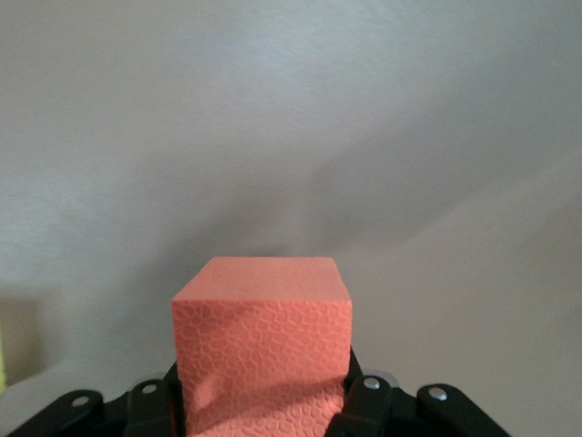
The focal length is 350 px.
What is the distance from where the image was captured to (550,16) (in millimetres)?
236

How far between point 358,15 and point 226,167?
0.131m

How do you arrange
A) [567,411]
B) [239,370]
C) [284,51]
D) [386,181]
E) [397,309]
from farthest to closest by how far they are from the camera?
[567,411] → [397,309] → [386,181] → [284,51] → [239,370]

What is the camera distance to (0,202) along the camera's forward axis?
236mm

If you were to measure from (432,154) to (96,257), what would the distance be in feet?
0.835

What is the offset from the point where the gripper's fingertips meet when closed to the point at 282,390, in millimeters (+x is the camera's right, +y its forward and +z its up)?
(7, -49, 4)

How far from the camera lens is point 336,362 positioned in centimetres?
11.4

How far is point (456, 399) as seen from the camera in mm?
103

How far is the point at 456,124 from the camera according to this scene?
0.251 metres

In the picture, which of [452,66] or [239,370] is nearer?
[239,370]

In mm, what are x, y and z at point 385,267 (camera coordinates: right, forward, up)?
(72, 277, -37)

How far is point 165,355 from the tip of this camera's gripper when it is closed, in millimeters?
157

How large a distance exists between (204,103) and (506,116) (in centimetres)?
21.4

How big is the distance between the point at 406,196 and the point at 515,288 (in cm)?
13.1

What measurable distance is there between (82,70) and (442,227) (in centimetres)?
27.2

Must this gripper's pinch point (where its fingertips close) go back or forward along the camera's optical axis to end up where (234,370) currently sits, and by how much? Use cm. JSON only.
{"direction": "back", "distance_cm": 5.1}

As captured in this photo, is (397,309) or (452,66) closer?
(452,66)

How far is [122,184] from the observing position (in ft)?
0.789

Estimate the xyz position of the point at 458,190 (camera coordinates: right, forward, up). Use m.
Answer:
(0.125, 0.265, 0.022)

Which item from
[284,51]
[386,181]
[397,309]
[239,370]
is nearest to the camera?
[239,370]

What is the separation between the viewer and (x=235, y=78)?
0.750 feet

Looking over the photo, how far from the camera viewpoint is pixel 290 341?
11.2 centimetres

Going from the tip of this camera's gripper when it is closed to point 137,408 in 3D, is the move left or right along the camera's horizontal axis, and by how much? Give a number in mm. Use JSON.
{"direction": "left", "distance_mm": 34}

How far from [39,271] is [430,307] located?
302 mm

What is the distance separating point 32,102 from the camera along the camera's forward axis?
8.70 inches

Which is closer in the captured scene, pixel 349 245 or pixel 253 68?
pixel 253 68

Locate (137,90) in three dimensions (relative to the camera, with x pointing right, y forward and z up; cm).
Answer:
(-10.0, 22.5, 8.3)
